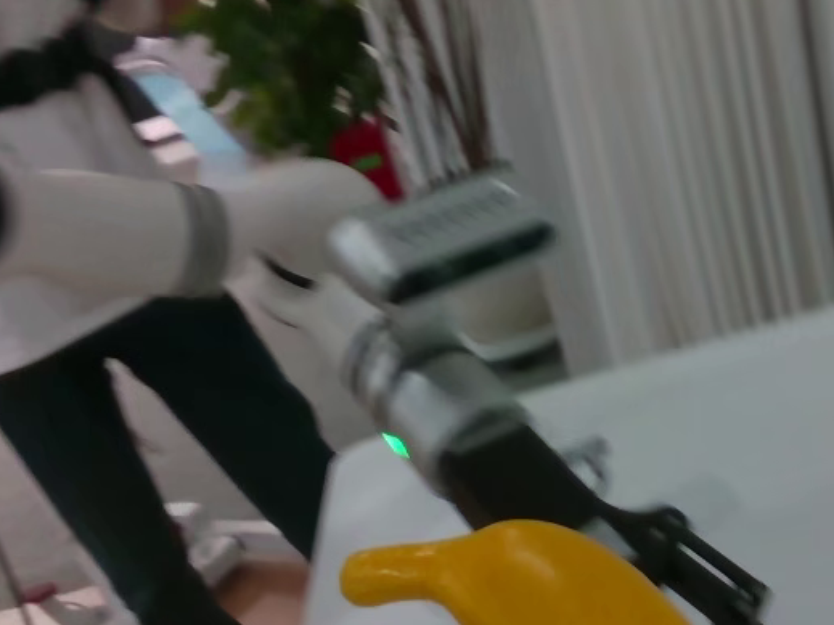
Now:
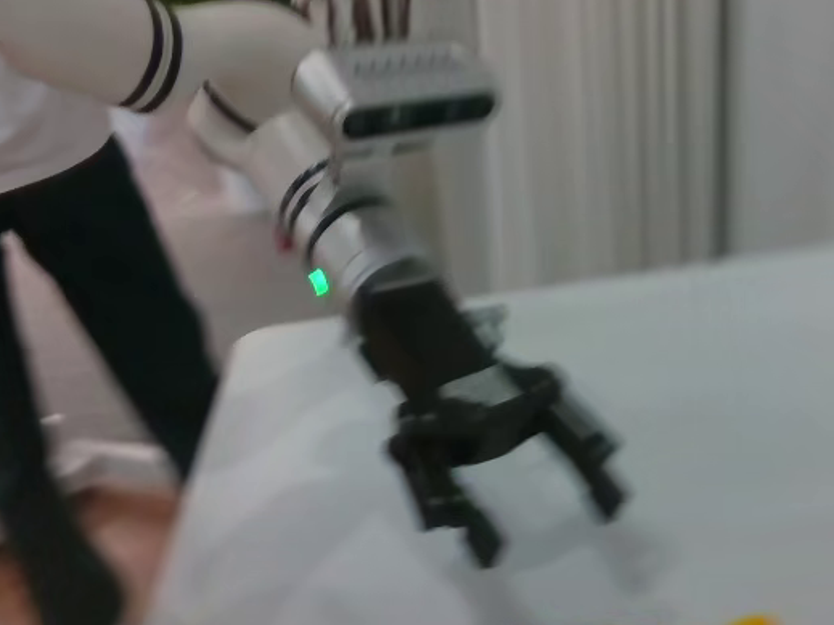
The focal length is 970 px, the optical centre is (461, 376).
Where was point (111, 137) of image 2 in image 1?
hidden
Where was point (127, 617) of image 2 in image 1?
out of view
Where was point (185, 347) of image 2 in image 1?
[296, 436]
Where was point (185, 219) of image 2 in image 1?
hidden
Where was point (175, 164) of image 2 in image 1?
hidden
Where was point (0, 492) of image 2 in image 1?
[146, 605]
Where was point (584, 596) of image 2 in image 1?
out of view
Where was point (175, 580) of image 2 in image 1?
out of view
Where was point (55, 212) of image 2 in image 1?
[151, 331]
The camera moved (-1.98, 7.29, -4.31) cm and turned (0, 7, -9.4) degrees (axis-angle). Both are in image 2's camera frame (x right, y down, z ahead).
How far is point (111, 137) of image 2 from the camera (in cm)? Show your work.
Same point in image 1: hidden, so can't triangulate
Estimated depth ≈ 128.0 cm
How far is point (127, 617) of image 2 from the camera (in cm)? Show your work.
Same point in image 1: out of view, so can't triangulate
Estimated depth ≈ 157.7 cm
